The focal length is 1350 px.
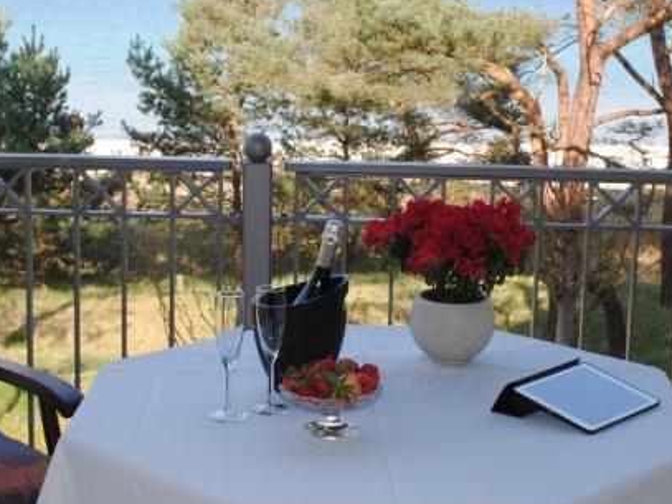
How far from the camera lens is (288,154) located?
13158 millimetres

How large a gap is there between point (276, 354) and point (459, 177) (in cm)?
138

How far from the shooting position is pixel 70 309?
16.1m

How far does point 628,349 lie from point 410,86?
858 centimetres

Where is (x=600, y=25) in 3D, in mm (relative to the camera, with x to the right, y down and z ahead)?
(2417, -2072, 12412)

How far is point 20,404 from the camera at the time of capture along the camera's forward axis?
1350cm

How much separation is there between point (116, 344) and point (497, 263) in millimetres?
12606

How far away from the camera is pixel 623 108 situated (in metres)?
13.4

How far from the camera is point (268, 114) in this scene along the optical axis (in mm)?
13159

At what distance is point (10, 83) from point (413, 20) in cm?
493

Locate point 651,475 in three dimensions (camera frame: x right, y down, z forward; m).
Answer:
(0.47, 0.33, 2.01)

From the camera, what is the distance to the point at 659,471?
6.65 ft

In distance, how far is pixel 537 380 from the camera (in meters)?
2.32

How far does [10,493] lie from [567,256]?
938 centimetres

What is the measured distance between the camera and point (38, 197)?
1348cm

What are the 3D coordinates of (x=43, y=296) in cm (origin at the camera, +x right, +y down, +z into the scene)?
(-345, 53, 1588)

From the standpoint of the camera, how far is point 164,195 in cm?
1388
